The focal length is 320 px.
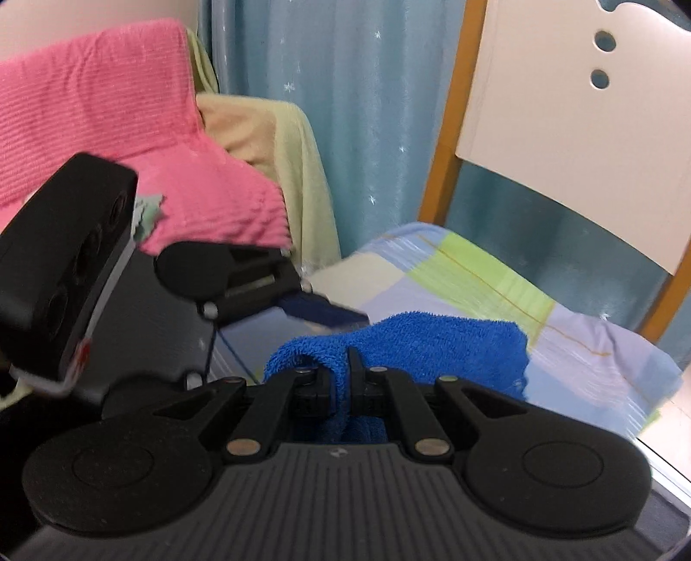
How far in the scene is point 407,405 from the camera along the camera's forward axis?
0.243ft

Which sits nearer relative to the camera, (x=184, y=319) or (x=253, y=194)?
(x=184, y=319)

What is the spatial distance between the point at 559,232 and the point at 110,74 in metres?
1.12

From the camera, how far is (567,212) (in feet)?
1.22

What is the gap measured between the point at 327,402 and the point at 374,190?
643 mm

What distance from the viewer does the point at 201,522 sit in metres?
0.03

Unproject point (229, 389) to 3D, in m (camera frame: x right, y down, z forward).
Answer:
(-0.029, 0.030, 0.081)

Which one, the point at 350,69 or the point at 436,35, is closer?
the point at 436,35

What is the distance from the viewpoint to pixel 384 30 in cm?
46.9

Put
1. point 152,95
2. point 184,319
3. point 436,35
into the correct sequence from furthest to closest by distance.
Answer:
1. point 152,95
2. point 436,35
3. point 184,319

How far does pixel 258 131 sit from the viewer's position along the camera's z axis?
60.6cm

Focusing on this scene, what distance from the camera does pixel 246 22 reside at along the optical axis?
754 millimetres

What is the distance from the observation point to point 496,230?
1.655 ft

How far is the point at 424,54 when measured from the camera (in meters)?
0.45

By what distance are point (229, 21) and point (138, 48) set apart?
0.30m

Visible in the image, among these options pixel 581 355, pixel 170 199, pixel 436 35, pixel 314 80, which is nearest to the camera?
pixel 581 355

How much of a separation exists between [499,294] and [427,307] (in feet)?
0.35

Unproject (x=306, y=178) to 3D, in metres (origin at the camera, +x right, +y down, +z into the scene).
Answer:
(-0.055, -0.180, 0.566)

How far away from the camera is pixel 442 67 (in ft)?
1.38

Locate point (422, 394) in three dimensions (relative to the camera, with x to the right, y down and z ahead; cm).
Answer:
(2.5, 3.4, 8.8)

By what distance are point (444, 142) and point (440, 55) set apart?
0.655 feet

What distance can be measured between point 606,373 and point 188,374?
38.1cm

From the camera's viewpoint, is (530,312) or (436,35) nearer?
(530,312)
